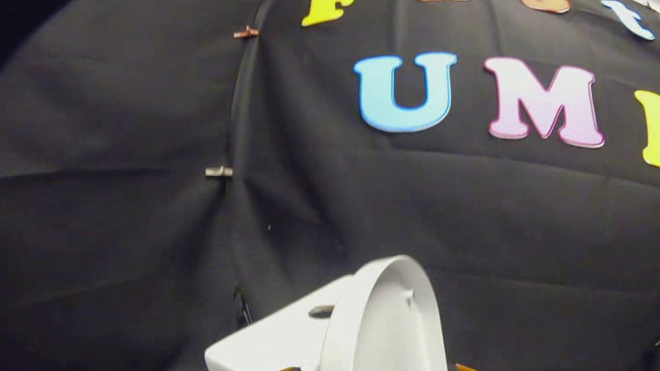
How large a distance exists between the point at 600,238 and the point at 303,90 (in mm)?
1085

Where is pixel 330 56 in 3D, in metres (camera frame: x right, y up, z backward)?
(-0.021, 0.550, -1.008)

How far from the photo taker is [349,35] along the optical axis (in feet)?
3.256

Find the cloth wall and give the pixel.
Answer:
(110, 209)

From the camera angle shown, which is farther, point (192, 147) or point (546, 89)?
point (192, 147)

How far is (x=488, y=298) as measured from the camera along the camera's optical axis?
27.36 inches

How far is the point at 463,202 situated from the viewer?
749 mm

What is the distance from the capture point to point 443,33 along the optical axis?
2.755 ft

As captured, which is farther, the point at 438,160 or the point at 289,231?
the point at 289,231

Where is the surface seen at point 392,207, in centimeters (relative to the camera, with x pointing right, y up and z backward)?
(18.0, -7.0, -84.8)

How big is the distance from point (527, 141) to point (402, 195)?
1.313 ft

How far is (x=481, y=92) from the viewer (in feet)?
2.472

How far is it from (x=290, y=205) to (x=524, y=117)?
80.6cm

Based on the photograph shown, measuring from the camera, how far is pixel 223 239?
3.664 ft

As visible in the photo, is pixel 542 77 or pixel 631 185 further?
pixel 542 77

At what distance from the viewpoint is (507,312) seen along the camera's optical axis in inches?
26.10

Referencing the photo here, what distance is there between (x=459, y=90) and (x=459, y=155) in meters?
0.237

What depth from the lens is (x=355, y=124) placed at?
3.058 ft
